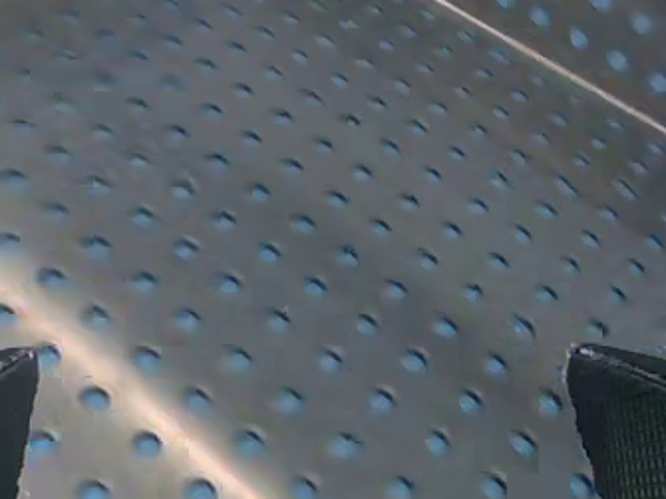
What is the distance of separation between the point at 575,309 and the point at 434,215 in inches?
1.96

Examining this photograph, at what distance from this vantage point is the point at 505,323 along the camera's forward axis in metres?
0.232

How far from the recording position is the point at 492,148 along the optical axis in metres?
0.286

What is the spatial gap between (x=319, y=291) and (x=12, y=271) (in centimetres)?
8.3

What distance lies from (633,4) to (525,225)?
0.098 m

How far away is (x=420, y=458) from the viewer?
0.634ft

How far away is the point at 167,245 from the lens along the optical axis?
0.213 metres

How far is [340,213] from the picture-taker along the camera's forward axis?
0.241 metres

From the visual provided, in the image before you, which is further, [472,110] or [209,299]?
[472,110]

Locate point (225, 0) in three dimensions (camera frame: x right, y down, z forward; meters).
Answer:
(-0.041, -0.095, 0.299)

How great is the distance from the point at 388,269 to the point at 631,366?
0.455ft

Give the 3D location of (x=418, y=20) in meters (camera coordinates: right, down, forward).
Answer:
(0.032, -0.090, 0.321)

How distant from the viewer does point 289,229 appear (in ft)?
0.756

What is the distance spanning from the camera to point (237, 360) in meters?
0.196

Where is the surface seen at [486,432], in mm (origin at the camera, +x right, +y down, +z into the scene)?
(38, 46, 204)

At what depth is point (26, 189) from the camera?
8.30 inches

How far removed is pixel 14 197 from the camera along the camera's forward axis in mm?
208

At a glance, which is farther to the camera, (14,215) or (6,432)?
(14,215)

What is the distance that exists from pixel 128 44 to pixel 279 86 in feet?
0.177

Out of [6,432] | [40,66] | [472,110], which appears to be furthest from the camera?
[472,110]

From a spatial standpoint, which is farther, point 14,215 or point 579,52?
point 579,52

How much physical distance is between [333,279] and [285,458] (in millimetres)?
59

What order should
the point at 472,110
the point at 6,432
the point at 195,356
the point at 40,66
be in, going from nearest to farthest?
the point at 6,432, the point at 195,356, the point at 40,66, the point at 472,110
